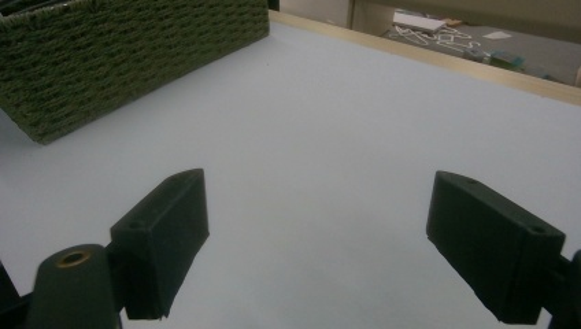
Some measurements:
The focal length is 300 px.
1. Need depth of the surface at (332, 241) from the camera. Give it in inches. Reply in plain English.
The range from the camera to the surface at (332, 241) is 9 inches.
2. How far is the surface at (537, 89) from where the picture was taken (inches)? Reply in plain English.
Measured from the camera, the surface at (537, 89) is 16 inches away.
3. Estimate the true distance between the surface at (332, 241) and the surface at (147, 204). Give it in inches. Reply in plain English.
Measured point to point, the surface at (332, 241) and the surface at (147, 204) are 7 inches apart.
4. depth from camera for the surface at (430, 169)
Give it in inches. Reply in plain English.
The depth of the surface at (430, 169) is 11 inches.
